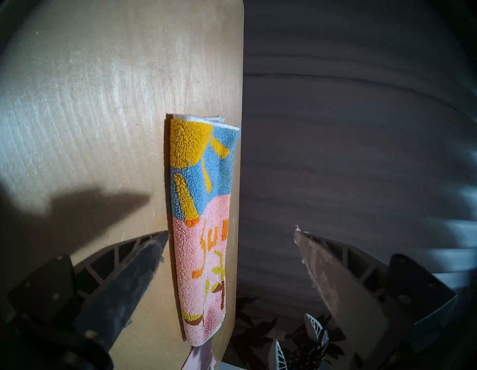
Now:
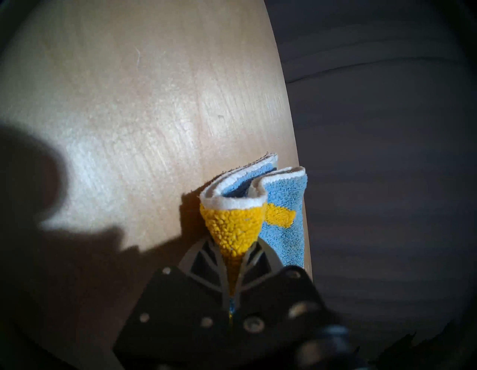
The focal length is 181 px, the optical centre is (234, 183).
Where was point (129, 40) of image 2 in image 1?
[168, 28]
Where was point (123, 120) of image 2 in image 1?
[159, 67]
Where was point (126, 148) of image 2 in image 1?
[157, 81]
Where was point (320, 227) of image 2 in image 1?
[253, 206]
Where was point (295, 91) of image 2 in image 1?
[253, 85]
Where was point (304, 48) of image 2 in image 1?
[269, 50]
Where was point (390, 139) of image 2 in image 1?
[319, 142]
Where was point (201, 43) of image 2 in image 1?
[198, 37]
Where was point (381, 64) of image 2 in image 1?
[328, 79]
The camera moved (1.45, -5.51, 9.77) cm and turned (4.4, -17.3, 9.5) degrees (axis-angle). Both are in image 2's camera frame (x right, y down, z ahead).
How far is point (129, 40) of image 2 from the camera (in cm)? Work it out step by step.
Match in image 1: (168, 28)
Lens distortion: too large to triangulate
Depth ≈ 7.3 cm
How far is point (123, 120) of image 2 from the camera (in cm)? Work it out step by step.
Match in image 1: (159, 67)
Lens distortion: too large to triangulate
Depth ≈ 7.4 cm
